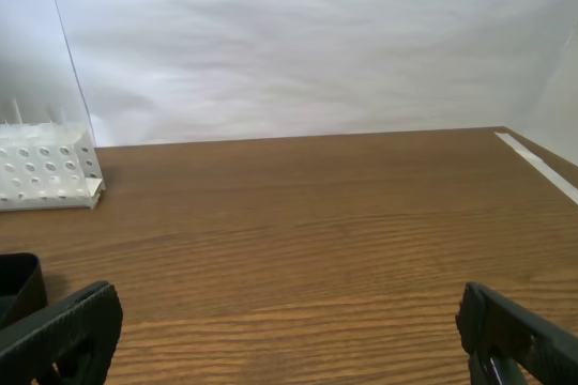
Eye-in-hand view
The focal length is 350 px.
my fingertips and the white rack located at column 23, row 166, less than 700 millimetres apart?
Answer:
Yes.
